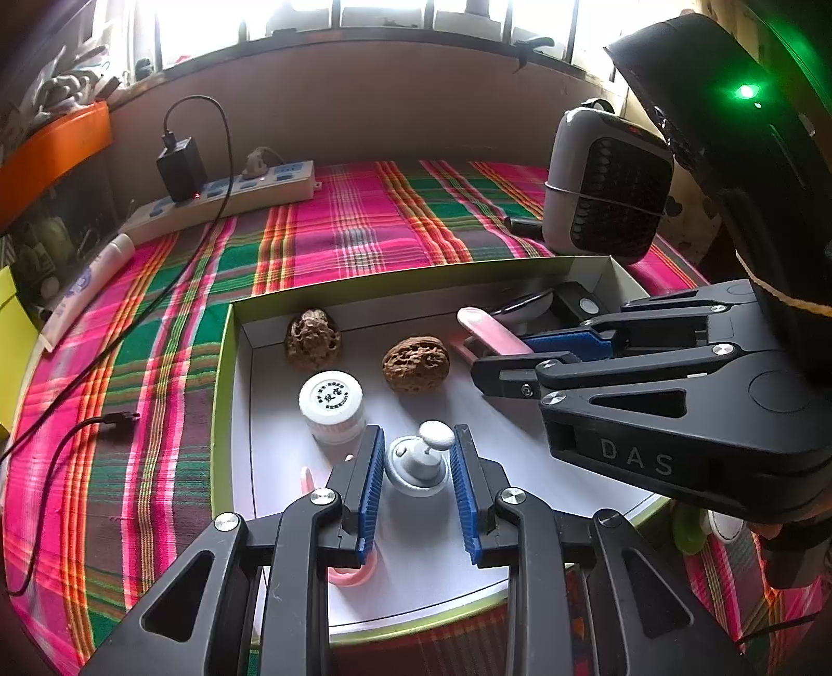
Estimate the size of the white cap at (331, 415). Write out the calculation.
True size ≈ 3.0 cm
Opposite edges: (328, 371), (334, 443)
Size in pixels = √((334 - 328)² + (443 - 371)²) = 72 px
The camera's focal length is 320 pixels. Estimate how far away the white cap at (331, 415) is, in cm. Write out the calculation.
Depth = focal length × true size / size in pixels = 320 × 3.0 / 72 = 13.3 cm
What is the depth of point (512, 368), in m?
0.13
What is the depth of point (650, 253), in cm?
29.0
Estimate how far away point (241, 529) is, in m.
0.06
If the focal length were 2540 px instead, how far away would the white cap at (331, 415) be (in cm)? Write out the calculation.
Depth = focal length × true size / size in pixels = 2540 × 3.0 / 72 = 105.8 cm
